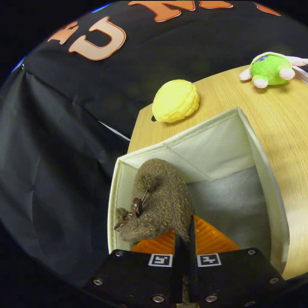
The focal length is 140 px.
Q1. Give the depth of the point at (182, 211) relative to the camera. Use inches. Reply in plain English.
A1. The point at (182, 211) appears at a camera distance of 4.7 inches.

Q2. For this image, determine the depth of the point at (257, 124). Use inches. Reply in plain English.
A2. In this image, the depth of the point at (257, 124) is roughly 9.9 inches.

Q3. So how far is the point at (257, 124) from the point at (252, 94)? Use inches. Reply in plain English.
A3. The point at (257, 124) and the point at (252, 94) are 5.4 inches apart.

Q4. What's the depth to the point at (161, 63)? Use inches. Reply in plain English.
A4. From the lens, the point at (161, 63) is about 20.1 inches away.

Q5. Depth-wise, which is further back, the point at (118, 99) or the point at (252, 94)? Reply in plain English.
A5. Of the point at (118, 99) and the point at (252, 94), the more distant from the viewpoint is the point at (118, 99).

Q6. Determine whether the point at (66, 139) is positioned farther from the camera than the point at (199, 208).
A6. yep

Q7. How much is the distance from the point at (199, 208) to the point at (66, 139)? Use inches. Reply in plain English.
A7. The actual distance between the point at (199, 208) and the point at (66, 139) is close to 30.9 inches.

